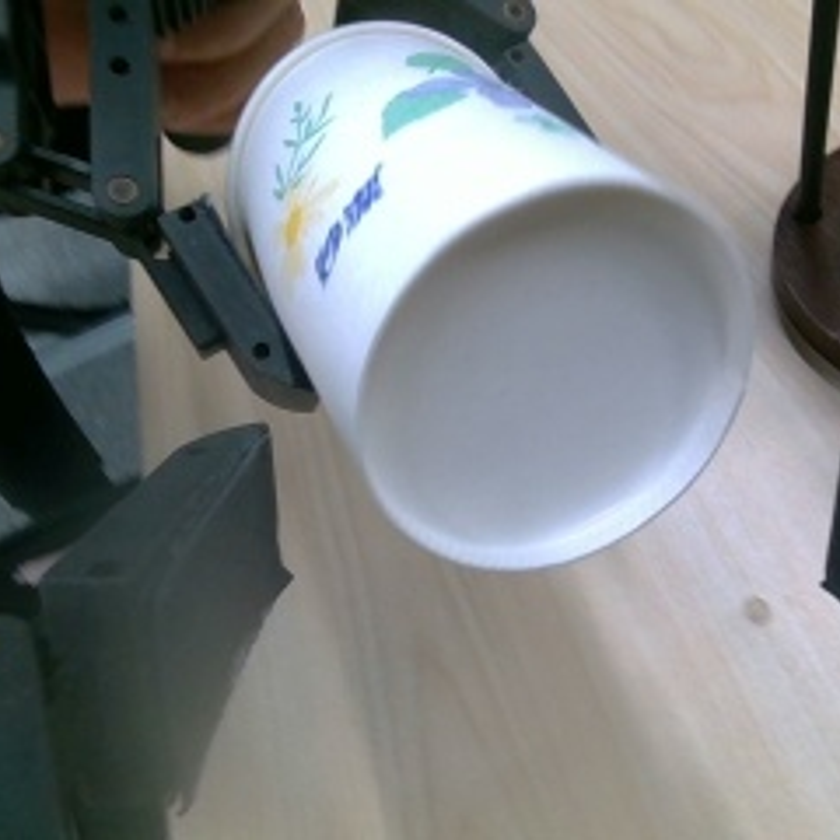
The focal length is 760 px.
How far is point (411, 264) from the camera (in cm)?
7.9
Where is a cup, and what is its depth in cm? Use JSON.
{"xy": [509, 285], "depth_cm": 8.4}
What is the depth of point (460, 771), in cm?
17.4
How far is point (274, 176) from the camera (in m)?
0.12
